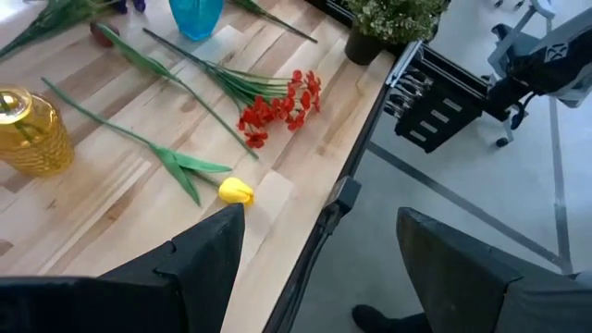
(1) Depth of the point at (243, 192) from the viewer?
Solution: about 37.6 cm
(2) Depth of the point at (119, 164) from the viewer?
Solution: about 38.1 cm
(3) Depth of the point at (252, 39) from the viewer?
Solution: about 56.7 cm
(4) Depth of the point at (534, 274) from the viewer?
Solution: about 6.3 cm
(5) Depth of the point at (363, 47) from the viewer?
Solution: about 59.2 cm
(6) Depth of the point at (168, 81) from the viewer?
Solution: about 46.3 cm
